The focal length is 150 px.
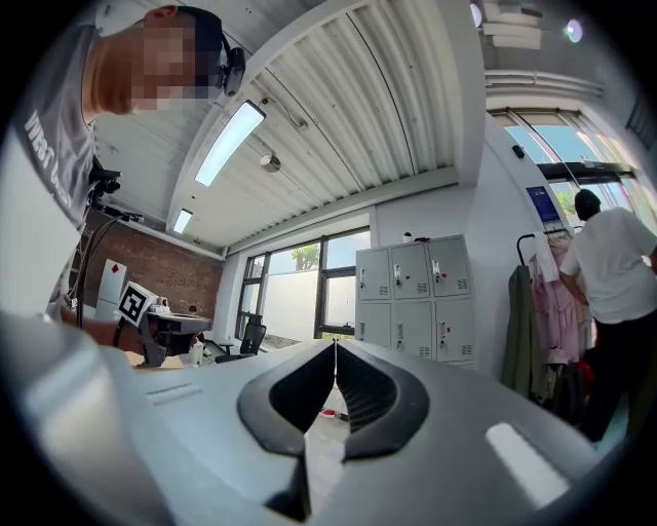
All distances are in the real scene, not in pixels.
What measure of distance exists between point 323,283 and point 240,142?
6.906 feet

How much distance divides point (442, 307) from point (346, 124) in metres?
1.77

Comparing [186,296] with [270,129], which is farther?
[186,296]

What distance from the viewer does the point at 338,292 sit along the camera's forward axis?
2.31 metres

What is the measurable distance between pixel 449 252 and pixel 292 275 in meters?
2.68

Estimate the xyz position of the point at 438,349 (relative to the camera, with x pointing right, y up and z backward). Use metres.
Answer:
(0.726, -0.608, -0.819)

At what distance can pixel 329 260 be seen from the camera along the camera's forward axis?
263.3cm

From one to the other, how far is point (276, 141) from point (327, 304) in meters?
2.28

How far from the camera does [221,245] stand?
430.5 cm

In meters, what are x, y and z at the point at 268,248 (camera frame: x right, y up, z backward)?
(-1.433, 0.241, -3.497)

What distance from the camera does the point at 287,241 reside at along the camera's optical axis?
122.47 inches

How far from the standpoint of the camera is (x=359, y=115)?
1139 mm

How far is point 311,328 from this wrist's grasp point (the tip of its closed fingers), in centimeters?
256.8

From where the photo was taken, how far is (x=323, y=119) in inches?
47.15

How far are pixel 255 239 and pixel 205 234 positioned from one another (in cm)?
165.4

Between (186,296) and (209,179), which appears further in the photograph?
(186,296)

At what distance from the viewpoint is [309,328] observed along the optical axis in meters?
2.44

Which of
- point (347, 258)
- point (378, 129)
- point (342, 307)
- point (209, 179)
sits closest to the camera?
point (378, 129)

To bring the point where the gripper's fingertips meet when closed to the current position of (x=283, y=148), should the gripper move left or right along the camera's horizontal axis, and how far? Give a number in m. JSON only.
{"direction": "left", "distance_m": 0.506}

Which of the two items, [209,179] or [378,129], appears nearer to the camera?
[378,129]

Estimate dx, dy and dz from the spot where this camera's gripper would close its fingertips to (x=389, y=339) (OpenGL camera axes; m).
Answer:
(0.446, -0.541, -0.914)

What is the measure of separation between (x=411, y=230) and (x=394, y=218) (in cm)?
27.9

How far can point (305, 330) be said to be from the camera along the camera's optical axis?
2.47m

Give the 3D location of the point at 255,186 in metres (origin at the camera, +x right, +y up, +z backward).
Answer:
(-1.109, 1.072, -2.068)

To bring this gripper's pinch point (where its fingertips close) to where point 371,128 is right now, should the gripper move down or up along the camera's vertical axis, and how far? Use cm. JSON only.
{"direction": "up", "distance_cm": 134.4}

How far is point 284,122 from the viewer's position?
1215 millimetres

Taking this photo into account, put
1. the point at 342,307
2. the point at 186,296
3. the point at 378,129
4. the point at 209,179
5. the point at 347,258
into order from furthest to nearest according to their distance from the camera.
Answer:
1. the point at 186,296
2. the point at 347,258
3. the point at 342,307
4. the point at 209,179
5. the point at 378,129
